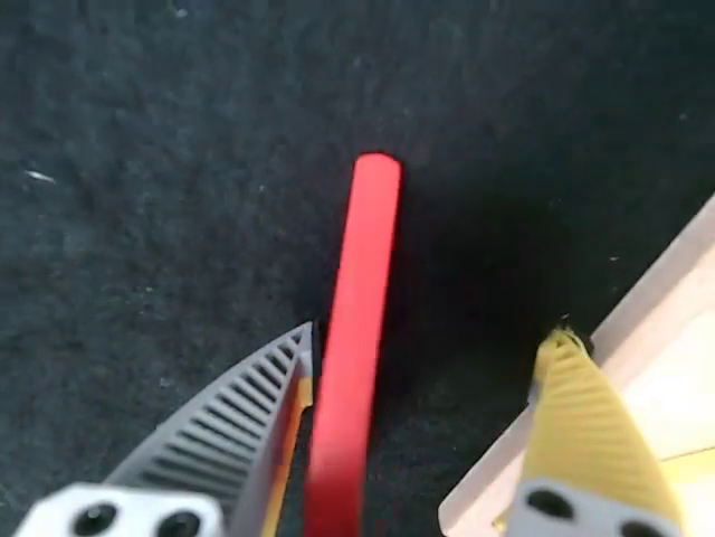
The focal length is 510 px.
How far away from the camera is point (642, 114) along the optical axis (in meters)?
0.098

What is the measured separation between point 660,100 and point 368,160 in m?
0.057

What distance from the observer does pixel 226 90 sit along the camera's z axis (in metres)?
0.096

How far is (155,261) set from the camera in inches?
4.39

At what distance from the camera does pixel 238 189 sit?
105 mm

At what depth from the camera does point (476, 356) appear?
0.124 meters

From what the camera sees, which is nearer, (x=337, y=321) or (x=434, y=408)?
(x=337, y=321)

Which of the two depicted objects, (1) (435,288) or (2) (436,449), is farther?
(2) (436,449)

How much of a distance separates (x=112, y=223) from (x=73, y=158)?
1.5 centimetres

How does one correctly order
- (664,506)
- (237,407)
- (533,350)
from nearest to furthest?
(664,506), (237,407), (533,350)

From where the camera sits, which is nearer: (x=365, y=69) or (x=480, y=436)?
(x=365, y=69)

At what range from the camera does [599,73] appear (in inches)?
3.73

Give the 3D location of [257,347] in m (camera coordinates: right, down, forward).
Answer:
(-0.021, 0.021, 0.123)

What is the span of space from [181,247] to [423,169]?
5.4 centimetres

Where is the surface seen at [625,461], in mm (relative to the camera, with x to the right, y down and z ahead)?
(46, 33, 83)

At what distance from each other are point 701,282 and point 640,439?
3.8cm

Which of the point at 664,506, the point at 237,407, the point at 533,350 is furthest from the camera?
the point at 533,350

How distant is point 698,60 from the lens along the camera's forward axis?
94 mm

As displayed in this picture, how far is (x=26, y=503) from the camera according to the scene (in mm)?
143

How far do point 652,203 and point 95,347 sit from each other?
0.126 m

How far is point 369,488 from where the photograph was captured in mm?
145

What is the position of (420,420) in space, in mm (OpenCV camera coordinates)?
(20, 41, 133)

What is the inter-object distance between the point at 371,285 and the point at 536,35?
0.054 metres
